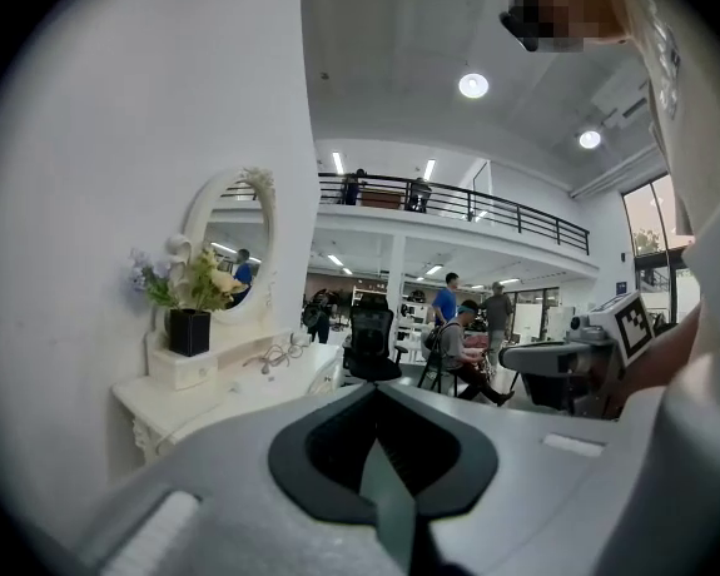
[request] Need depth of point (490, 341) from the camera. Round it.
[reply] 2.8m
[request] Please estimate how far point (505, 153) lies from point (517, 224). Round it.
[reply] 1.8m
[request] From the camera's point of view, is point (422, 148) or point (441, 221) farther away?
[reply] Point (422, 148)
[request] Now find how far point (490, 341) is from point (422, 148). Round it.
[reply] 4.6m
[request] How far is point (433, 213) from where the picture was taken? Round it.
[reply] 3.6m
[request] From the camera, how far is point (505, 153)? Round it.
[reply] 3.2m
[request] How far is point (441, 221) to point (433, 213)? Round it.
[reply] 0.5m
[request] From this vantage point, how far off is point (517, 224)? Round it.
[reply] 3.3m
